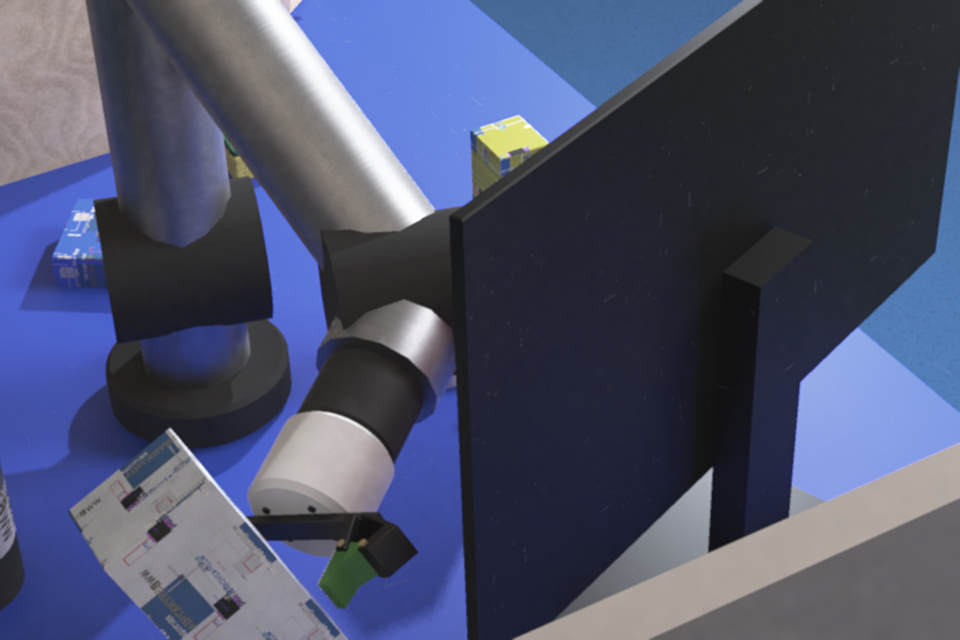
please estimate depth for the spot at pixel x=375, y=485
a. 250.8 cm b. 118.3 cm
b. 118.3 cm
Quick one: the spot at pixel x=290, y=525 or the spot at pixel x=705, y=512, which is farther out from the camera?
a. the spot at pixel x=290, y=525 b. the spot at pixel x=705, y=512
b. the spot at pixel x=705, y=512
Compute the norm of the vector from the spot at pixel x=375, y=485 to the spot at pixel x=156, y=418.
a. 57.6 cm b. 95.7 cm c. 34.7 cm
c. 34.7 cm
What's the difference between how far the spot at pixel x=107, y=148 is and how far the spot at pixel x=156, y=418 is from the camera?
a. 62.5 cm b. 120.1 cm c. 230.8 cm d. 32.5 cm
d. 32.5 cm
I want to know how far the spot at pixel x=738, y=41 is from the camera.
a. 217.9 cm b. 109.7 cm
b. 109.7 cm
Measure the straight-line distance from the spot at pixel x=738, y=41 to the spot at pixel x=705, y=512.
a. 42.5 cm b. 30.3 cm
a. 42.5 cm
Let me know the depth of the spot at pixel x=687, y=334.
a. 117.9 cm b. 222.0 cm
a. 117.9 cm
What's the 3D distance the spot at pixel x=107, y=148 to the spot at pixel x=290, y=525?
a. 71.9 cm b. 280.4 cm c. 142.0 cm
a. 71.9 cm
